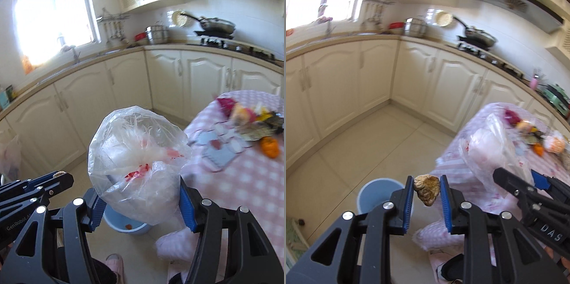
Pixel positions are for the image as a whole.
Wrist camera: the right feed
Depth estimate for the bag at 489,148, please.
4.9 inches.

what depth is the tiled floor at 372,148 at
39.9 inches.

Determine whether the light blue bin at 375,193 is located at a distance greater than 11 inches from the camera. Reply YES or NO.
YES.

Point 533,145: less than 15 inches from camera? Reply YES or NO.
YES.

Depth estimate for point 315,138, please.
29.9 inches.

